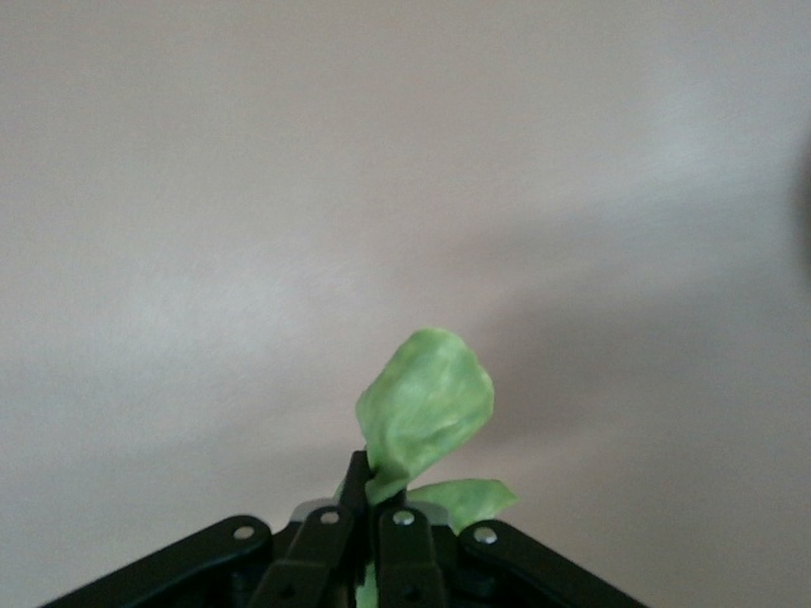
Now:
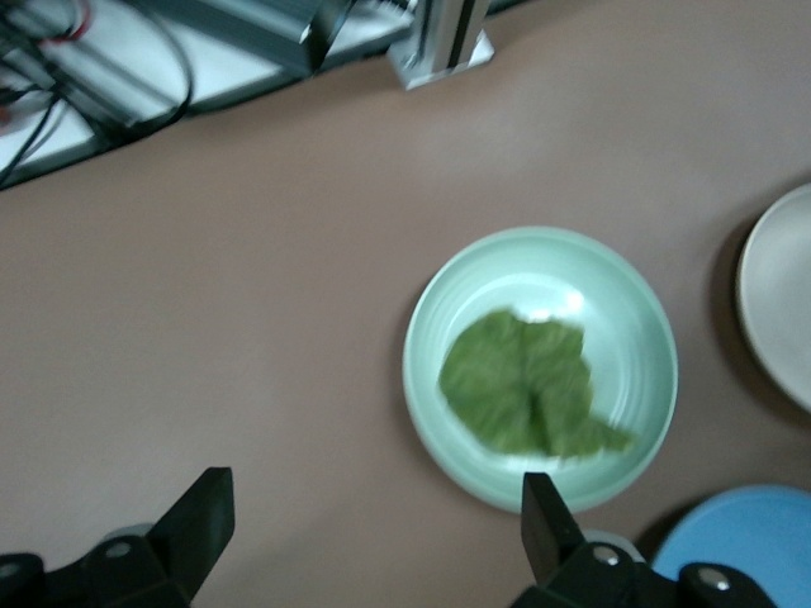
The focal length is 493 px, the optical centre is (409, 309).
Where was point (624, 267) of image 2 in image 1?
out of view
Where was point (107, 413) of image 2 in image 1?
[500, 129]
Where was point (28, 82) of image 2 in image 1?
out of view
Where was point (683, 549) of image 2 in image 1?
out of view
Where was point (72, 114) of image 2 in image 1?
out of view
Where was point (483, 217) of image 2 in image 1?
out of view
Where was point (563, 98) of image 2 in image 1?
out of view
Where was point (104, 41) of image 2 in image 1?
out of view
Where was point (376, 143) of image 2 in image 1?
out of view
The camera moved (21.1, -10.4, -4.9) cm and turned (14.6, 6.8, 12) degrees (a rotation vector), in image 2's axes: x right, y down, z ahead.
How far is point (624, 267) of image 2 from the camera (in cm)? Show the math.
Match in image 1: out of view, so can't triangulate
Depth by eye ≈ 36.3 cm
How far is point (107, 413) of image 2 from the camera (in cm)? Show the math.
Match in image 1: (500, 129)
Lens distortion: small
Without the rotation = (500, 129) rotated by (-14.6, -6.8, -12) degrees = (413, 255)
Parallax in x = 413 - 107 = 306 px
Pixels from centre = 413 - 409 = 4 px
Depth = (focal length × move right - pixels from centre × move ahead) / parallax = (493 × 21.1 - 4 × (-4.9)) / 306 = (10402.3 - (-19.6)) / 306 = 10421.9 / 306 = 34.1 cm
